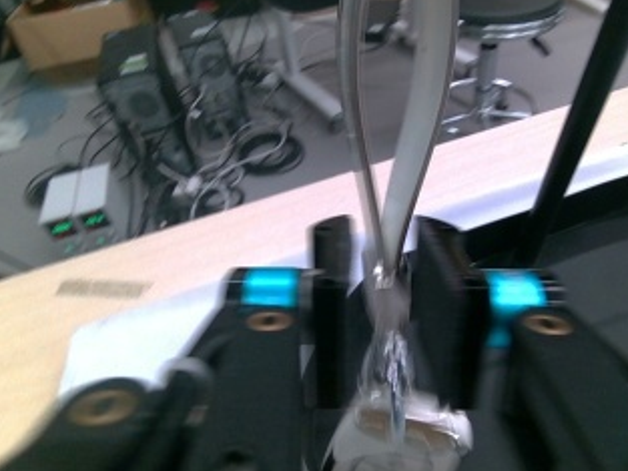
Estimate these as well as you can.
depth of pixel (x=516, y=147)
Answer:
35.1 centimetres
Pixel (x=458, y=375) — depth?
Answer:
7.6 centimetres
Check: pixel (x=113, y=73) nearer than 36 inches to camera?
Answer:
no
